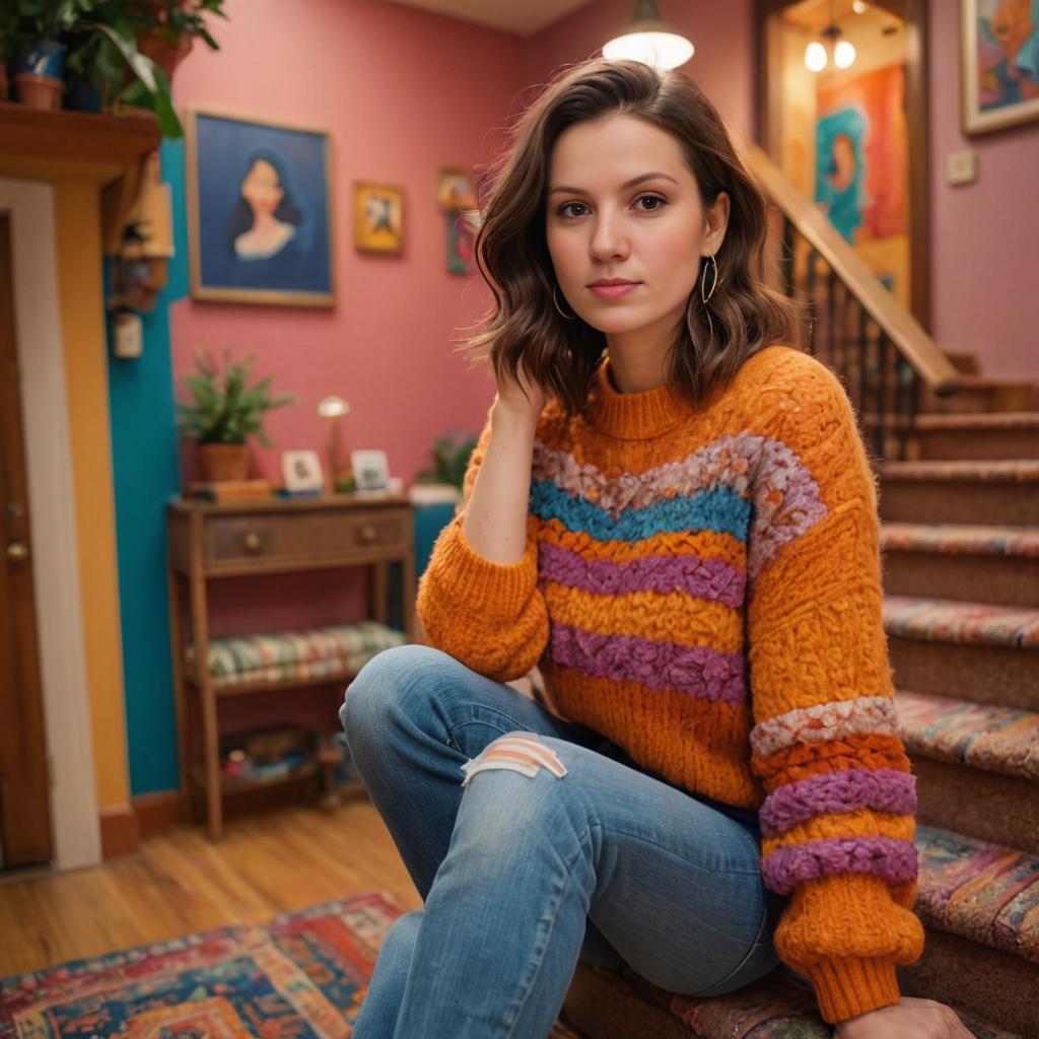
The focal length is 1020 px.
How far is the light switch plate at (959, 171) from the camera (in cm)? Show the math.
Opposite edges: (962, 150), (962, 186)
Physical size ≈ 12.5 cm
Size in the image = 186 - 150 = 36 px
Distance = focal length · physical size / size in the image = 1020 · 12.5 / 36 = 354.2 cm
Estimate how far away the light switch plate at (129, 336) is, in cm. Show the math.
Opposite edges: (126, 312), (128, 360)
Physical size ≈ 13.2 cm
Size in the image = √((128 - 126)² + (360 - 312)²) = 48 px
Distance = focal length · physical size / size in the image = 1020 · 13.2 / 48 = 280.5 cm
